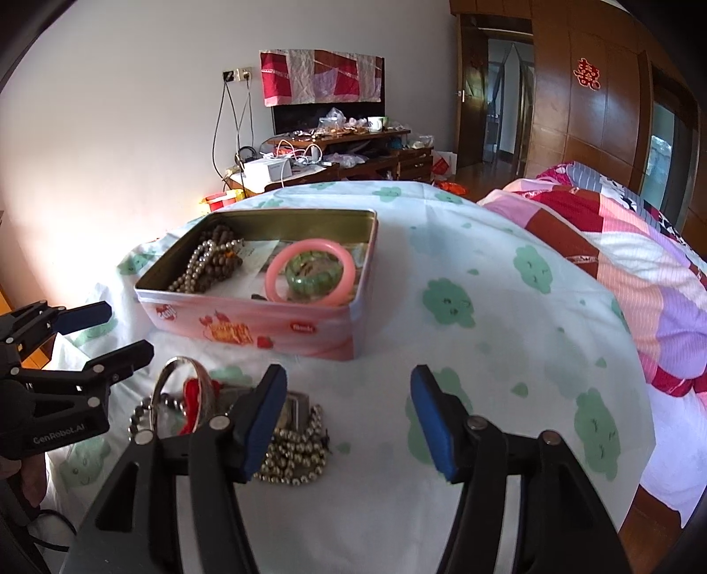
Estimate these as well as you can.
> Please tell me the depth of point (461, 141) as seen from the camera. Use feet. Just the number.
8.4
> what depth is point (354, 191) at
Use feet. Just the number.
1.3
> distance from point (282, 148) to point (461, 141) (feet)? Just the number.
7.7
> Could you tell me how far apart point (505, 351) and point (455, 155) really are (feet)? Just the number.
9.7
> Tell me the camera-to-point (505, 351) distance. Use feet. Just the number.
0.6
